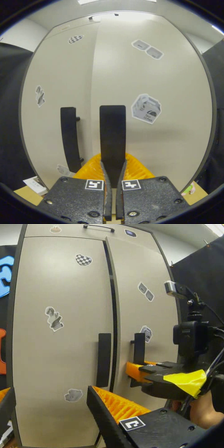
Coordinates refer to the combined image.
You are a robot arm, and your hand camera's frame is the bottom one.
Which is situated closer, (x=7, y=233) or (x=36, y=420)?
(x=36, y=420)

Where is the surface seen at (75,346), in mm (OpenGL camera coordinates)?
(-81, -27, -316)

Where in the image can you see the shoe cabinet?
(61, 437)

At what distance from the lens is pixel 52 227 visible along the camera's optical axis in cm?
29.9

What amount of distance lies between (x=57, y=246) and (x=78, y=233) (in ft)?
0.32

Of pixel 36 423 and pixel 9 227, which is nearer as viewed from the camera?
pixel 36 423

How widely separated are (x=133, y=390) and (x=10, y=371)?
0.997 feet

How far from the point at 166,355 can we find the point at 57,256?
1.408 feet

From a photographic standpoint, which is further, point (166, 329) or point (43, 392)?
point (166, 329)

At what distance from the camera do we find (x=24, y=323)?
26.7 centimetres

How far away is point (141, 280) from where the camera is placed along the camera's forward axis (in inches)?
14.90

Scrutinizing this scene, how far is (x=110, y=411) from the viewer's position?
0.10 meters

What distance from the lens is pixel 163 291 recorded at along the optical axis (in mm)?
416

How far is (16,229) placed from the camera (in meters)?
0.79

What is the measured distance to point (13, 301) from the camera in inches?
9.96

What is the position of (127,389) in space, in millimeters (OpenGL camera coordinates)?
(48, -146, -339)

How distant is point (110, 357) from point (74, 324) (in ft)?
0.38

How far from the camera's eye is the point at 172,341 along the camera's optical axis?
420 mm
